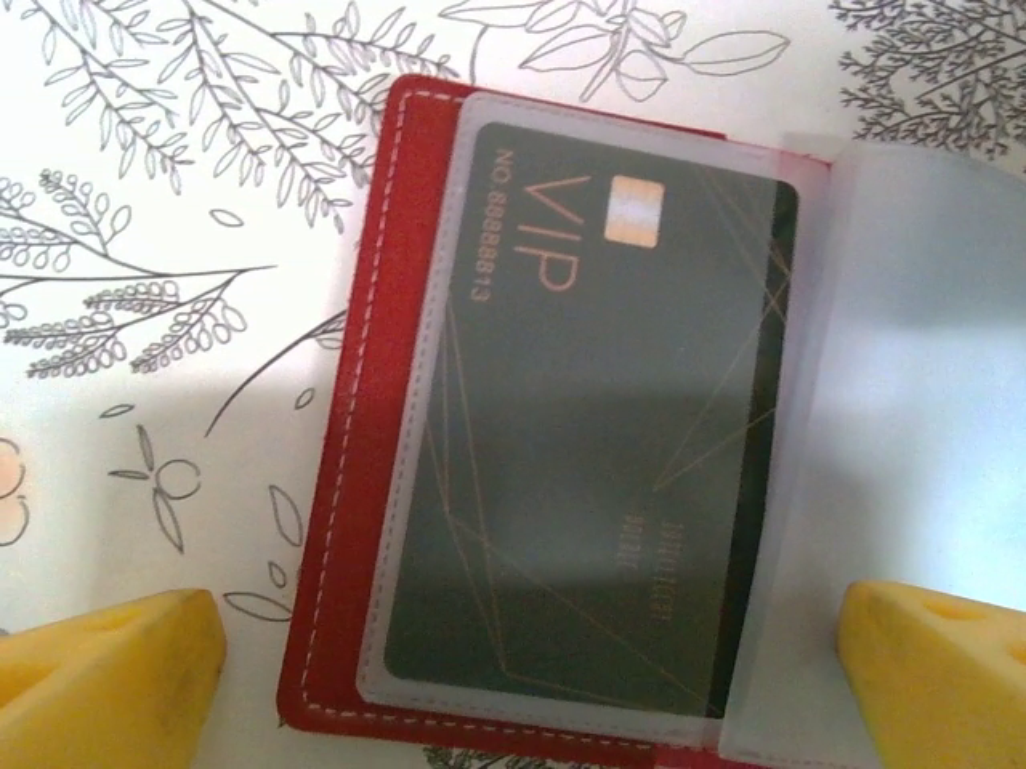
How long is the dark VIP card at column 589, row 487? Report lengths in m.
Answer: The length of the dark VIP card at column 589, row 487 is about 0.090 metres.
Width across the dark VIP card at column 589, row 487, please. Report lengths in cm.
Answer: Edge to edge, the dark VIP card at column 589, row 487 spans 5.5 centimetres.
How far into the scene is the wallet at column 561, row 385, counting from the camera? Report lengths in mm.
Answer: The wallet at column 561, row 385 appears at a camera distance of 102 millimetres.
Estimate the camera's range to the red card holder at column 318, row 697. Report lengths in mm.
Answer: The red card holder at column 318, row 697 sits 93 millimetres from the camera.
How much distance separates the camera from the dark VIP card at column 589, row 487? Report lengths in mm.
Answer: From the lens, the dark VIP card at column 589, row 487 is about 100 millimetres away.
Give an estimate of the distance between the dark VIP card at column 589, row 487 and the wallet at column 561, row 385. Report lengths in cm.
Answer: The direct distance between the dark VIP card at column 589, row 487 and the wallet at column 561, row 385 works out to 1.7 centimetres.
